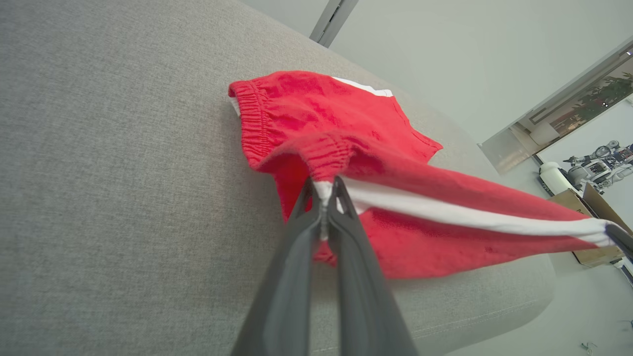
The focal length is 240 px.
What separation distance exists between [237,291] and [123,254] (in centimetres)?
6.9

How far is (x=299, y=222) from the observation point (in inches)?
3.05

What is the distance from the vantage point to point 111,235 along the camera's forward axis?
130mm

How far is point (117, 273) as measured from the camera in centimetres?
12.5

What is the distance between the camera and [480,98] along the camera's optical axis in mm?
1027

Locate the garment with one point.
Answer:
(346, 129)

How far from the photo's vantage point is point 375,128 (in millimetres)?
307

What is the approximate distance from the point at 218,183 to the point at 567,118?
15.987 ft

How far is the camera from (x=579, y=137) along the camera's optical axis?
329.0 centimetres

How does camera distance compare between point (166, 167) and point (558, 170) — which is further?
point (558, 170)

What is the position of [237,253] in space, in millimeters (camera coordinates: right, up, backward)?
(-55, -58, -162)

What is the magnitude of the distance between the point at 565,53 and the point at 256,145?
131.2cm

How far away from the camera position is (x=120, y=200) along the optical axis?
139mm

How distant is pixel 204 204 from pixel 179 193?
0.058 feet

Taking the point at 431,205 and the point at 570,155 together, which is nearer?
the point at 431,205

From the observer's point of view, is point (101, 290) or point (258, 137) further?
point (258, 137)

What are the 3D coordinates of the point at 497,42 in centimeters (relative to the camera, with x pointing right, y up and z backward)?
(64.2, 45.0, -83.9)

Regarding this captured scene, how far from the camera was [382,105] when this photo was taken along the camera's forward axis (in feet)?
1.240
